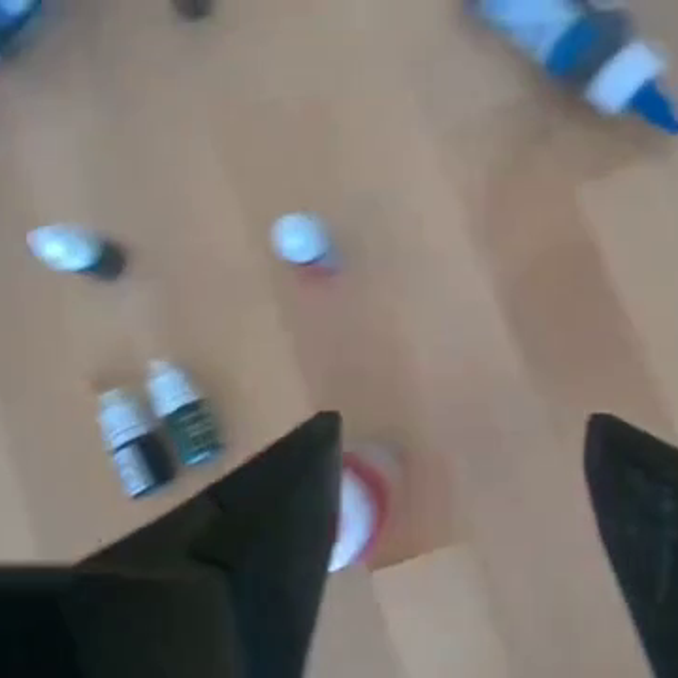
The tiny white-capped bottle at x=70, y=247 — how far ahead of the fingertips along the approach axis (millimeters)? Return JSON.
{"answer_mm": 151}

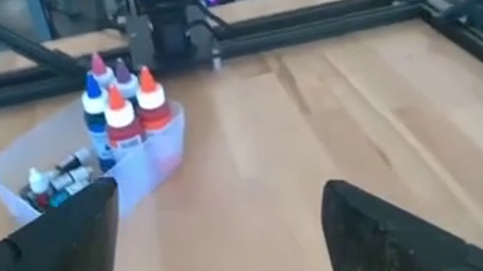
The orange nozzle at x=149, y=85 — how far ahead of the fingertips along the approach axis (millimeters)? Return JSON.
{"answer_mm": 366}

